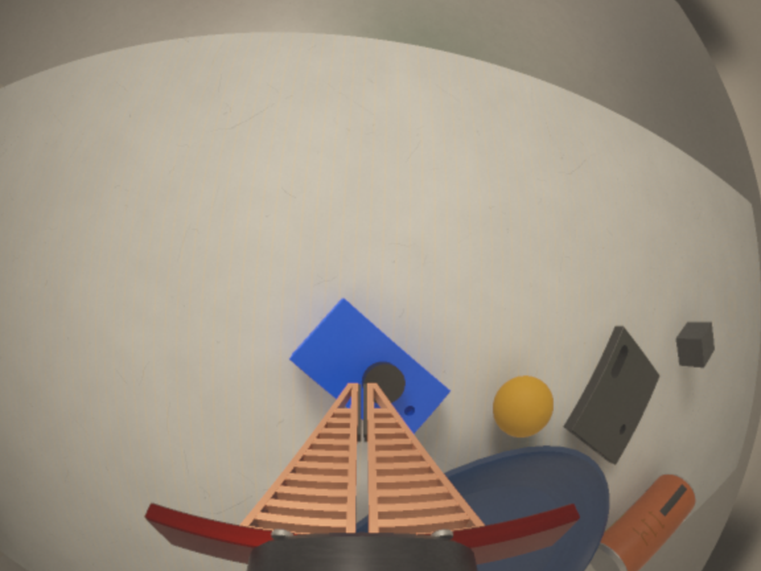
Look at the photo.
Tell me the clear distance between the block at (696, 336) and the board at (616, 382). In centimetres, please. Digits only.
5.8

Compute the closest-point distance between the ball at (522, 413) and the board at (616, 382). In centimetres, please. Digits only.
4.7

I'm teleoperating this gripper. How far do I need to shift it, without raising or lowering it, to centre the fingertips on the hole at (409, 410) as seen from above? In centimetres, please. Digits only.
3.9

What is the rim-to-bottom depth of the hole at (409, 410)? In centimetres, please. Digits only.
0.6

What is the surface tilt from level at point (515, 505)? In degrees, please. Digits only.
0

